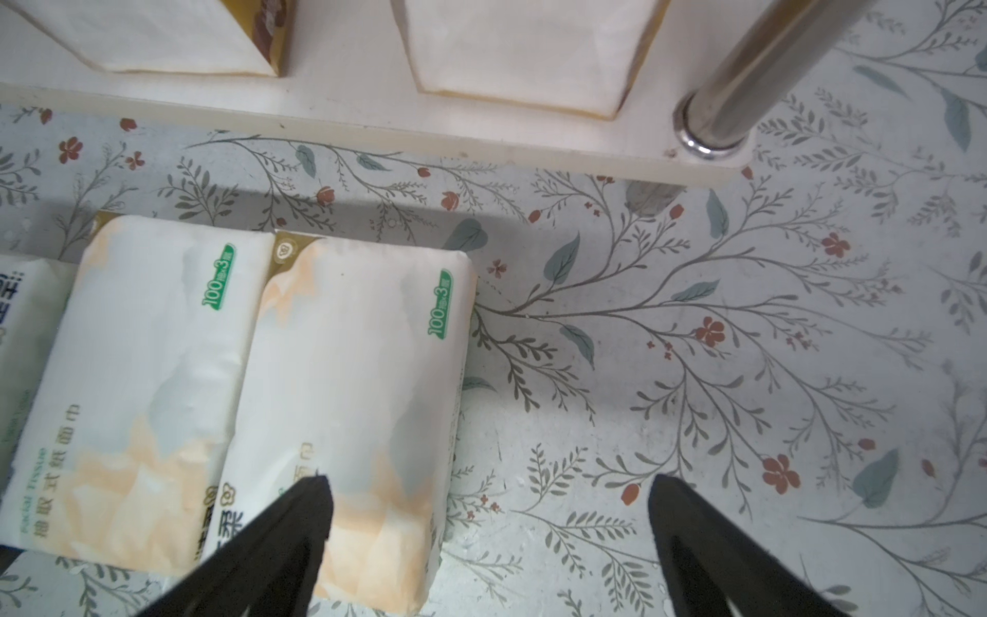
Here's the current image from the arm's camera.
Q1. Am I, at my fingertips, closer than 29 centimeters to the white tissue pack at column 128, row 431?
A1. yes

